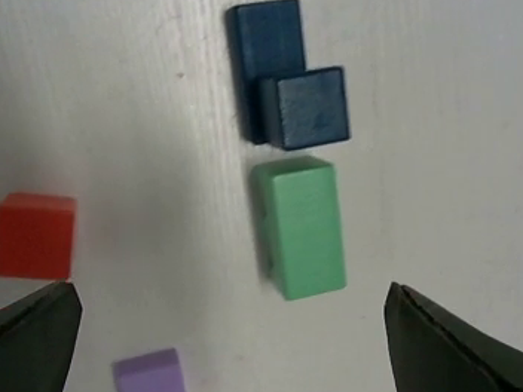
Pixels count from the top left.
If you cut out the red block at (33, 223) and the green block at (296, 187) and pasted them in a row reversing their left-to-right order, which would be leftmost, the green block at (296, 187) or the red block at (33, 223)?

the green block

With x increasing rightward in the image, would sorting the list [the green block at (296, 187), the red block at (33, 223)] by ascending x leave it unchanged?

no

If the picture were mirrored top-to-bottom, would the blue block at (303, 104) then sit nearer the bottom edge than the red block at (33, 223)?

yes

